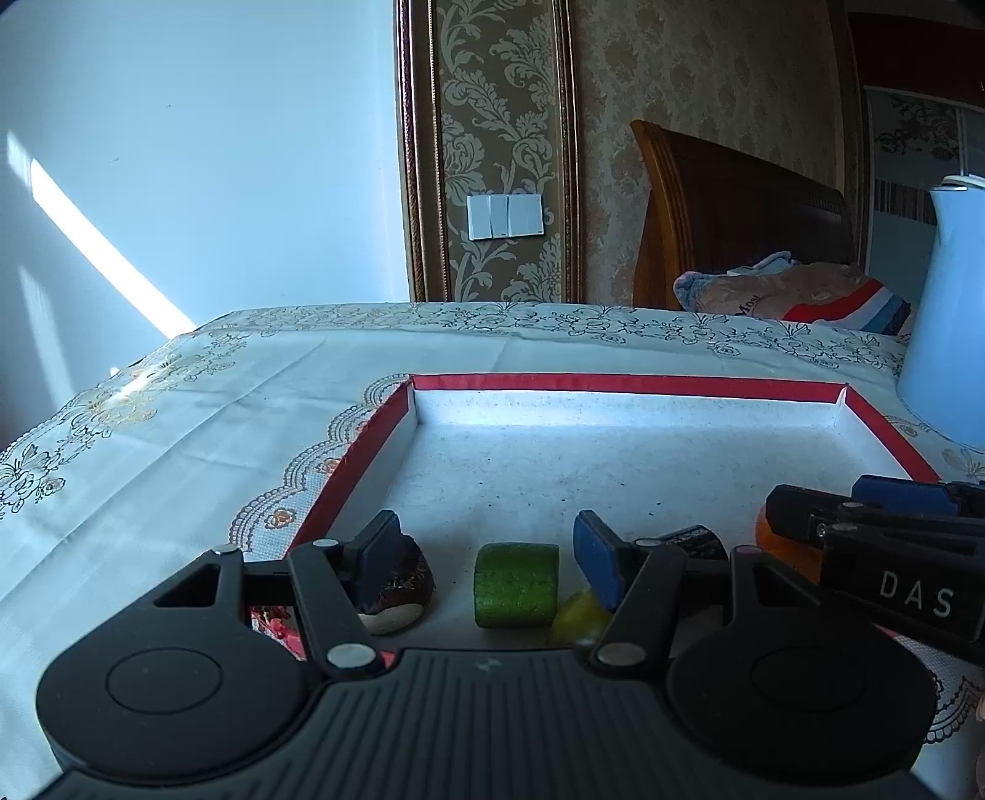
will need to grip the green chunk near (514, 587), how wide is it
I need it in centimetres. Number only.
2.9
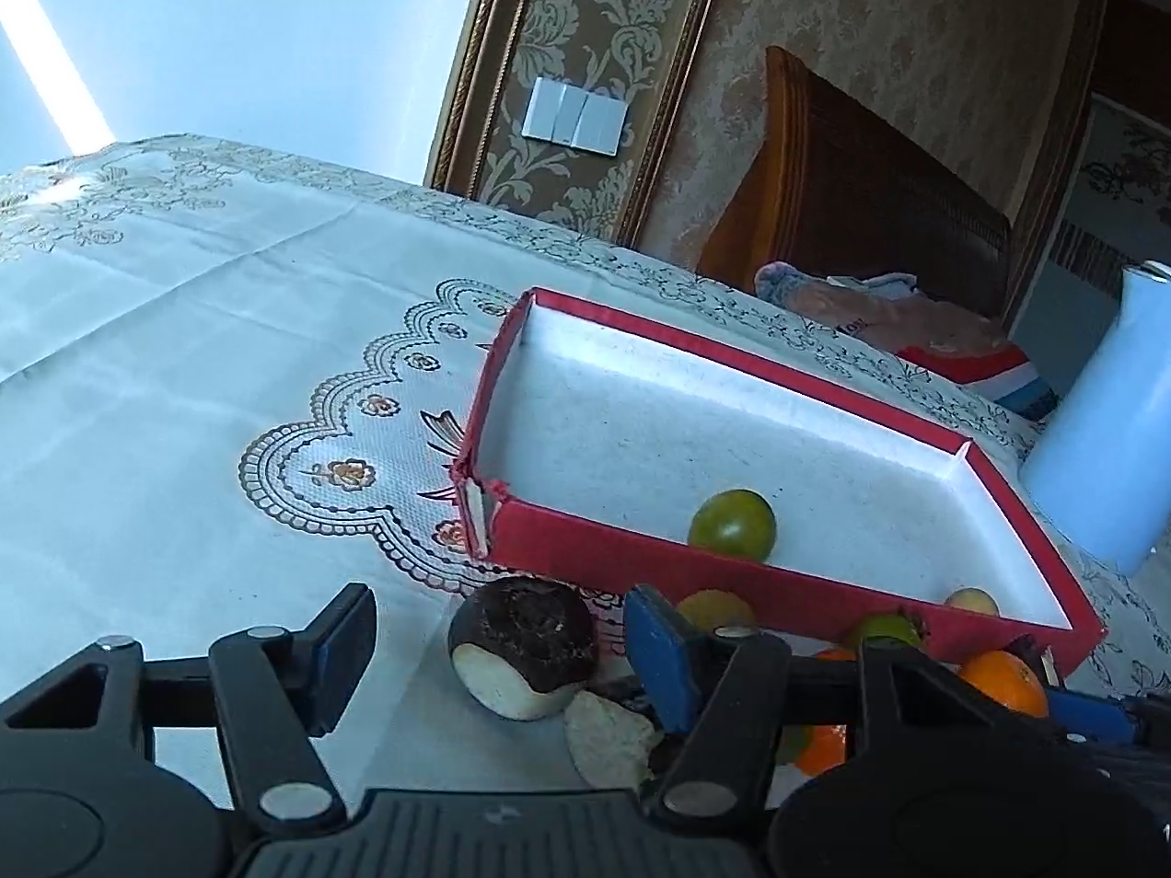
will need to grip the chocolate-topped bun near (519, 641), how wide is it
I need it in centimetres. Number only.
4.0
